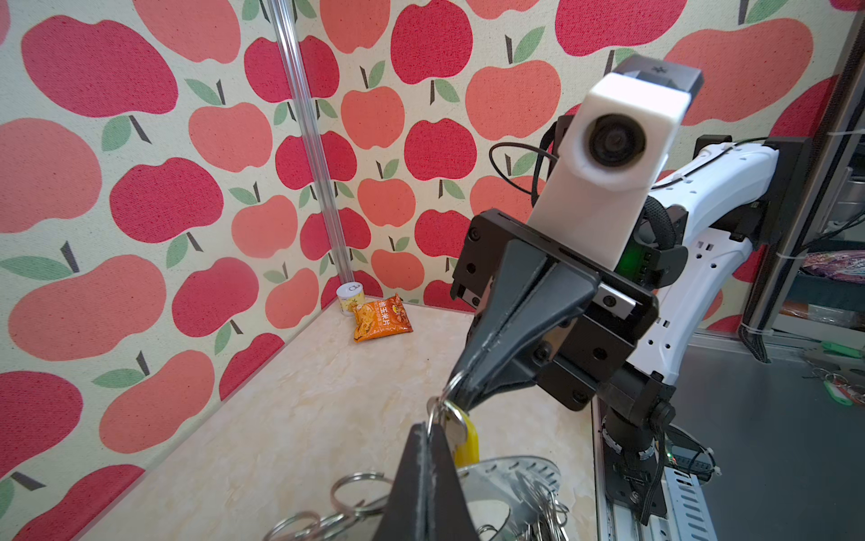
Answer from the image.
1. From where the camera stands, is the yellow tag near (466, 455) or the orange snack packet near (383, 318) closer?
The yellow tag.
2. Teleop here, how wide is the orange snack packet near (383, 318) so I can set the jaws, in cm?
I'd put it at 12.8cm.
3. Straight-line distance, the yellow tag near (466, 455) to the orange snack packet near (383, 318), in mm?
Approximately 682mm.
